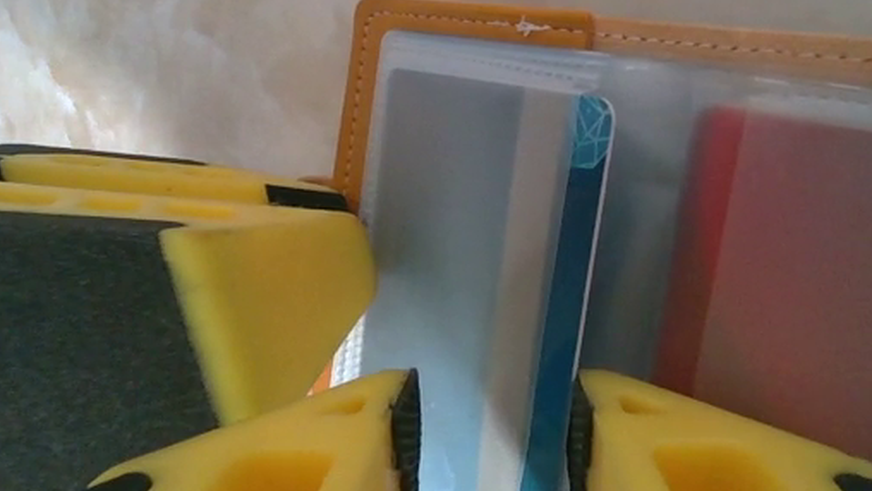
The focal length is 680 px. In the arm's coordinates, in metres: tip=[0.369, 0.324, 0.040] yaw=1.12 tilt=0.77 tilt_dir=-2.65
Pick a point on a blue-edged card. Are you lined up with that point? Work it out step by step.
Blue-edged card: pixel (562, 332)
Spot straight below the gripper: (536, 381)
Error right in the picture ≈ 0.004 m
Error up in the picture ≈ 0.008 m
Picture right, in the arm's axes = (cos(yaw), sin(yaw)) = (cos(1.12), sin(1.12)) = (0.436, 0.900)
Picture up, in the arm's axes = (-sin(yaw), cos(yaw)) = (-0.900, 0.436)
Move = error right · picture right + error up · picture up = 0.004 · (0.436, 0.900) + 0.008 · (-0.900, 0.436) = (-0.005, 0.007) m
Target = tip + move = (0.369, 0.324) + (-0.005, 0.007) = (0.364, 0.331) m
Length of the move = √((-0.005)² + 0.007²) = 0.009 m
Lined up (within 0.02 m)? 0.009 < 0.02, so yes
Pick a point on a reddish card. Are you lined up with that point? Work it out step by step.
Reddish card: pixel (867, 311)
Spot straight below the gripper: (536, 381)
Error right in the picture ≈ 0.043 m
Error up in the picture ≈ 0.016 m
Picture right, in the arm's axes = (cos(yaw), sin(yaw)) = (cos(1.12), sin(1.12)) = (0.436, 0.900)
Picture up, in the arm's axes = (-sin(yaw), cos(yaw)) = (-0.900, 0.436)
Move = error right · picture right + error up · picture up = 0.043 · (0.436, 0.900) + 0.016 · (-0.900, 0.436) = (0.004, 0.046) m
Target = tip + move = (0.369, 0.324) + (0.004, 0.046) = (0.373, 0.370) m
Length of the move = √(0.004² + 0.046²) = 0.046 m
Lined up (within 0.02 m)? 0.046 ≥ 0.02, so no
